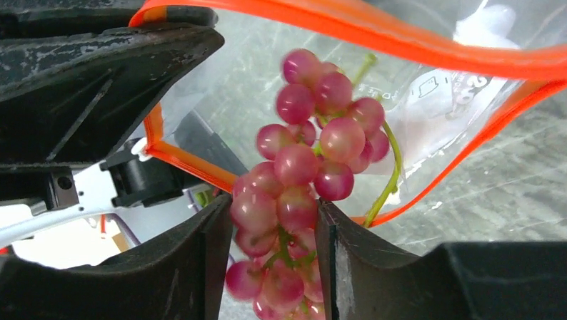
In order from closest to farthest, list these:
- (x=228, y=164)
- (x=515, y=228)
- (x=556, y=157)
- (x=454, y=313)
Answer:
(x=454, y=313), (x=556, y=157), (x=515, y=228), (x=228, y=164)

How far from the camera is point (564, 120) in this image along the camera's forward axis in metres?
0.205

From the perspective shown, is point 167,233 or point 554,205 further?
point 554,205

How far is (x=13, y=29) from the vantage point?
0.292ft

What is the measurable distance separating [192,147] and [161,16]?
0.414m

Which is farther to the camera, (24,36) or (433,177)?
(433,177)

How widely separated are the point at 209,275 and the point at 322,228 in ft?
0.135

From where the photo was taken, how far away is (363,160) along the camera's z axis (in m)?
0.137

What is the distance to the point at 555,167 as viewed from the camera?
0.213 m

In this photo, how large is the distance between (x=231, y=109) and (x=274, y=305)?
13.69 inches

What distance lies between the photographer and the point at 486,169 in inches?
9.52

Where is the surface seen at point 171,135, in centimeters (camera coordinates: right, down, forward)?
(-19.5, -4.2, 53.9)

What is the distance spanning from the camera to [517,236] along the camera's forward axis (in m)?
0.237

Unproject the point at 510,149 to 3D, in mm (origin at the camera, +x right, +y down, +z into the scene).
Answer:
(169, -8, 229)

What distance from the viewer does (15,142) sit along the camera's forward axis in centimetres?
10.6

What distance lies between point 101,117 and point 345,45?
9.51 inches

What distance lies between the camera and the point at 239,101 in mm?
426

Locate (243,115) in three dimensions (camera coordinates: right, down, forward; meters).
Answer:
(-0.054, -0.060, 0.425)

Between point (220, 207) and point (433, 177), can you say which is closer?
point (220, 207)

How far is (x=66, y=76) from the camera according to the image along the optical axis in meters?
0.093

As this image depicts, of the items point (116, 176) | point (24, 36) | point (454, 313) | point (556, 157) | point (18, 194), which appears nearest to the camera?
point (454, 313)

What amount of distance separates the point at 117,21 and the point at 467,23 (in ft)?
0.786

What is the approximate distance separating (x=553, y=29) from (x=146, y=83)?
0.249m
